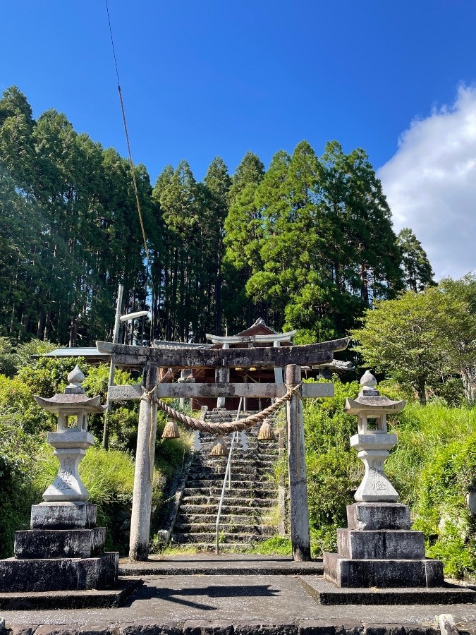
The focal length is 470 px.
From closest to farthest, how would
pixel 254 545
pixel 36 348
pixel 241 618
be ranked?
pixel 241 618 < pixel 254 545 < pixel 36 348

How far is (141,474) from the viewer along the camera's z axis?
27.8ft

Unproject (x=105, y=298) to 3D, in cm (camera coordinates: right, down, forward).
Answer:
(-822, -120, 2928)

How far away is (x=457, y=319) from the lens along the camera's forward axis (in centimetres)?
1831

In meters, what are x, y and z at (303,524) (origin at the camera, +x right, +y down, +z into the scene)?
(1.11, 3.51, 8.02)

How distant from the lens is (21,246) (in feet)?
84.3

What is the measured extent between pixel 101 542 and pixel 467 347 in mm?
17024

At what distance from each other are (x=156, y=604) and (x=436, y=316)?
15854 mm

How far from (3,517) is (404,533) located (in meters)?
6.88

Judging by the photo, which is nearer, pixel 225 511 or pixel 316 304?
pixel 225 511

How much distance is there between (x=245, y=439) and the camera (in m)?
10.0

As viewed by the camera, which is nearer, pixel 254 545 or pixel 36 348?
pixel 254 545

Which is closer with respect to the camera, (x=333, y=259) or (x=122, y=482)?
(x=122, y=482)

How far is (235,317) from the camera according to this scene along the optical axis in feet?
121

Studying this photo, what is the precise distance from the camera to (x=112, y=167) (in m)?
33.4

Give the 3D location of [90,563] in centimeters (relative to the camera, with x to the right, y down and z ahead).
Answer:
(-169, 282, 543)

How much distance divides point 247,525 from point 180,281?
27781mm

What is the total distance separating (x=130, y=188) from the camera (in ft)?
108

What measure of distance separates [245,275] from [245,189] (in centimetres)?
654

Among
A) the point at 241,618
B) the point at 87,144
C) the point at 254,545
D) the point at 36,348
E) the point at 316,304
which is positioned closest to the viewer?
the point at 241,618

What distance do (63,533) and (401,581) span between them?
397cm

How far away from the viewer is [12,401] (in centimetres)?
1382

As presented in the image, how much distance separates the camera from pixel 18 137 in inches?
1036
